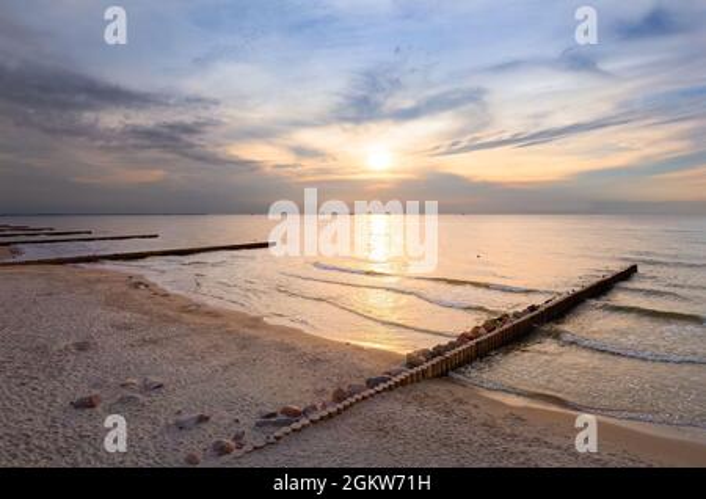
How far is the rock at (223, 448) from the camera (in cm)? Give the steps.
Edge pixels: (211, 447), (236, 447)
Actual size: about 37.3 cm
Apparent size = 236 - 211 = 25 px
Focal length: about 470 px
Depth = focal length * actual size / apparent size = 470 * 37.3 / 25 = 701.2 cm
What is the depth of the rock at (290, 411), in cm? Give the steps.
Edge pixels: (279, 410), (302, 413)
Actual size: about 41.3 cm
Apparent size = sqrt((302 - 279)^2 + (413 - 410)^2) = 23 px
Depth = focal length * actual size / apparent size = 470 * 41.3 / 23 = 844.0 cm
